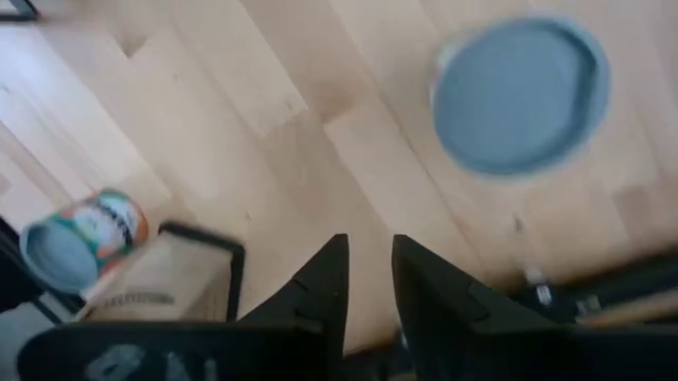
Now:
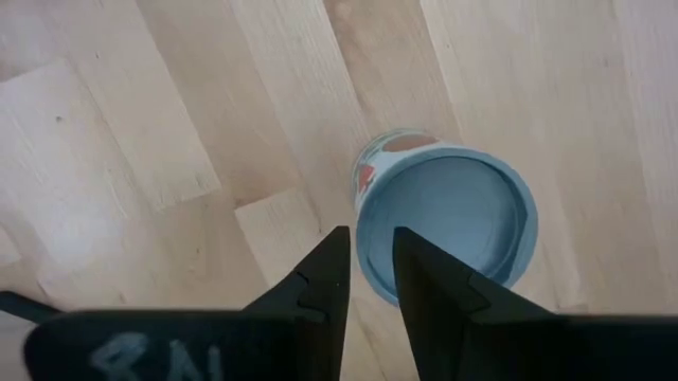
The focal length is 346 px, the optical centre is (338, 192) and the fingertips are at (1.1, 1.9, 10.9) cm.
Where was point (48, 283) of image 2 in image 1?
[194, 209]
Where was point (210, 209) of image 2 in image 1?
[301, 125]
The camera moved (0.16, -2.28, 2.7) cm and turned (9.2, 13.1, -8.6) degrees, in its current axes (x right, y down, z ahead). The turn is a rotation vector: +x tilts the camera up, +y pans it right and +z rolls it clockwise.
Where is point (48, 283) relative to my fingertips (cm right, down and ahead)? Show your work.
In image 1: (194, 209)
Lens distortion: small
Corrected for the turn = (194, 209) rotated by (-9.2, -13.1, 8.6) degrees = (80, 240)
Disparity in y = 240 - 283 = -43 px
Pixels from centre = 240 - 192 = 48 px
Depth = (focal length * move down - pixels from centre * move ahead) / disparity = (346 * (-2.28) - 48 * 2.7) / (-43) = (-788.88 - 129.6) / (-43) = -918.48 / (-43) = 21.4 cm
Right of the camera ≈ -18.3 cm
Down from the camera ≈ 5.7 cm
From the fingertips = (right, down, depth) - fingertips = (-18.3, 5.7, 21.4) - (1.1, 1.9, 10.9) = (-19.4, 3.8, 10.5) cm
Between the fingers? no
